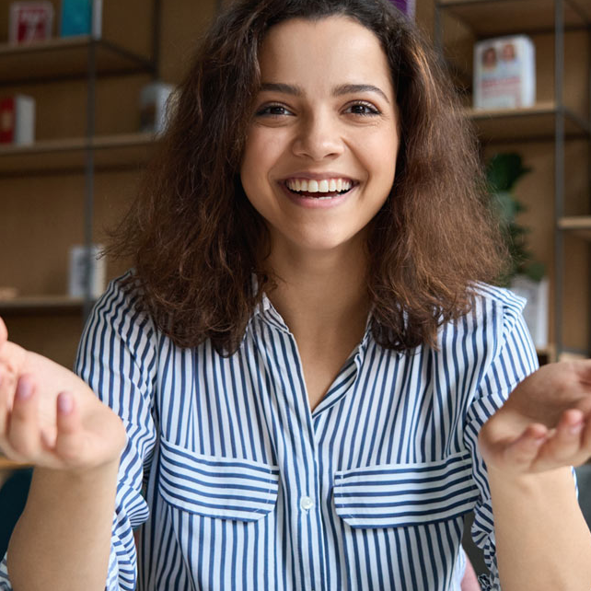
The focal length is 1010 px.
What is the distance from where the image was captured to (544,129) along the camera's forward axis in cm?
318

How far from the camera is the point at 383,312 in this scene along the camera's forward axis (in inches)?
44.9

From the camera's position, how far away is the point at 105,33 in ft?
12.5

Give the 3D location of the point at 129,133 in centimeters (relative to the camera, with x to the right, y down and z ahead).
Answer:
(-61, -60, 374)

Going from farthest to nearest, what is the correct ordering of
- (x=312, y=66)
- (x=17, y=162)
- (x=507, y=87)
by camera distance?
(x=17, y=162), (x=507, y=87), (x=312, y=66)

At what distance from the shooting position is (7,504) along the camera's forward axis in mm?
2156

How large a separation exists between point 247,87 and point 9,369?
1.60ft

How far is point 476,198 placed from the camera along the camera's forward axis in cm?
130

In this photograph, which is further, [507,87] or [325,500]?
[507,87]

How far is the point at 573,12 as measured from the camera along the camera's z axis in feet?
10.3

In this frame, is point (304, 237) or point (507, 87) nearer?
point (304, 237)

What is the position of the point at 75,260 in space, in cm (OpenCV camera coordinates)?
(-80, -13, 368)

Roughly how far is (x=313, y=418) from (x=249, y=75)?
0.38 meters

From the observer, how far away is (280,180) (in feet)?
3.65

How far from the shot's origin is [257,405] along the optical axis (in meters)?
1.14

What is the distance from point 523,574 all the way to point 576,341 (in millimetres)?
2418

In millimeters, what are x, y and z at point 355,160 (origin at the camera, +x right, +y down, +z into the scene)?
(66, -149, 1116)

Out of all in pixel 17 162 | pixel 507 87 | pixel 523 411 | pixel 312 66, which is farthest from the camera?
pixel 17 162

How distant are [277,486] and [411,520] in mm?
149

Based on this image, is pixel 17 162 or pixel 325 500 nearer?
pixel 325 500

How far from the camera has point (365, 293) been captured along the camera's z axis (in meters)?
1.19

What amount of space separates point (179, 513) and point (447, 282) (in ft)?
1.31

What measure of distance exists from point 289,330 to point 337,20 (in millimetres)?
351
